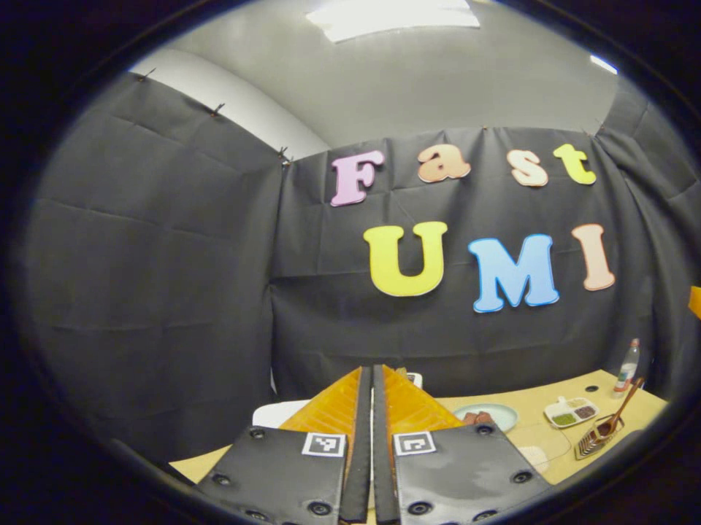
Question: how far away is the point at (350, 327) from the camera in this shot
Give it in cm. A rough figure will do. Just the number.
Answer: 96

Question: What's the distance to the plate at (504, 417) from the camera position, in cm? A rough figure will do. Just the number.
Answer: 42

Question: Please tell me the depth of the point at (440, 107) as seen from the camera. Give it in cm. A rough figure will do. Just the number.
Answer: 194

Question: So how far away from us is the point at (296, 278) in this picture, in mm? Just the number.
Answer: 1133

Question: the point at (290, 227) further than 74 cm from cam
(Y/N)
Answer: Y.

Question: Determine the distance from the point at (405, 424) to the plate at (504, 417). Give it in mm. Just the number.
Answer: 714

